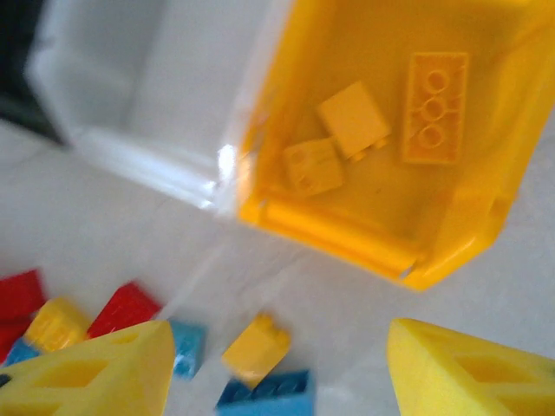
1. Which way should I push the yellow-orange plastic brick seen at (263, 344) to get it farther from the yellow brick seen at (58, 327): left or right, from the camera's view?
right
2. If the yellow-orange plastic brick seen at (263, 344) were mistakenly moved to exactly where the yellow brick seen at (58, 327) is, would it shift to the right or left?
left
